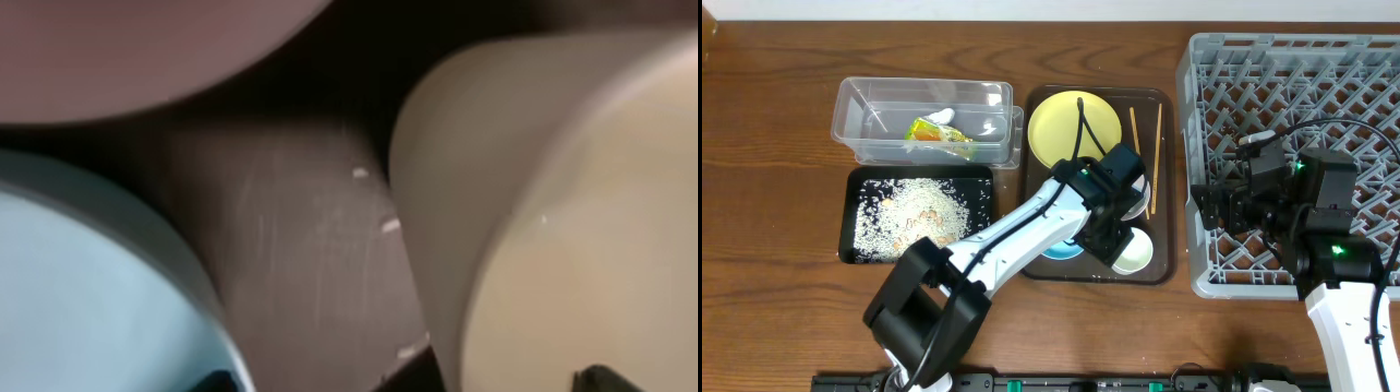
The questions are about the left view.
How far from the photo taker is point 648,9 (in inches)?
5.56

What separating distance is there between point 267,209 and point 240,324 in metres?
0.033

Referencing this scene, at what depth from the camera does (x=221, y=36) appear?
94 mm

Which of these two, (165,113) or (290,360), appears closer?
(165,113)

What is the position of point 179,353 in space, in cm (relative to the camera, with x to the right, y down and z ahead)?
(-4.2, 3.9, 15.0)

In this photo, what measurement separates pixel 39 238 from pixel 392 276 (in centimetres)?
8.4

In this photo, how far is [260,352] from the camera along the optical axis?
0.160m

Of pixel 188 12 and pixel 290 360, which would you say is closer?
pixel 188 12

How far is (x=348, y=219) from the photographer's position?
150mm

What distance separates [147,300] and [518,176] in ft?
0.353

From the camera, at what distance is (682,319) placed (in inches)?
4.20

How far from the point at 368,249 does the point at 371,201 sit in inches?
0.53

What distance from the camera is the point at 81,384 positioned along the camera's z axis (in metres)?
0.150

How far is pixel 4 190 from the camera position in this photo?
11.2cm

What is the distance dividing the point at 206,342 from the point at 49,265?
0.040 meters

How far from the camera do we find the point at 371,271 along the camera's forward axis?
0.156 m

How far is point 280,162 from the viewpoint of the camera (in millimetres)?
142

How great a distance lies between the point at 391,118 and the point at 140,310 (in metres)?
0.076

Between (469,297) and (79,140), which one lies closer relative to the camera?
(469,297)

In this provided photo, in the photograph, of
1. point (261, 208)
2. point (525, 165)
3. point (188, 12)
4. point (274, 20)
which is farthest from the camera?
point (261, 208)

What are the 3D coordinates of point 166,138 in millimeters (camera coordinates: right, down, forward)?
(-41, -13, 137)

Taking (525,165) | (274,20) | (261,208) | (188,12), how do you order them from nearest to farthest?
(525,165) < (274,20) < (188,12) < (261,208)

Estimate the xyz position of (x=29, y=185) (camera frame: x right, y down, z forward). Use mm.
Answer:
(-60, -2, 115)
